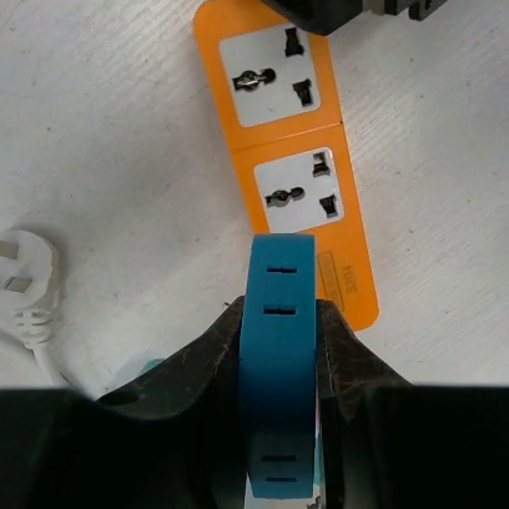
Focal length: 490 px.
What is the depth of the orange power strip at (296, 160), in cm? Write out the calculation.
Physical size ~ 4.8 cm
Opposite edges: (238, 178), (347, 146)
Size in the image = sqrt((347 - 238)**2 + (178 - 146)**2) = 114 px
Distance from the camera = focal length * physical size / size in the image = 490 * 4.8 / 114 = 20.6 cm
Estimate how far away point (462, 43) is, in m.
0.228
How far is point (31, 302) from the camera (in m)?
0.210
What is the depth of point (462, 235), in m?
0.270
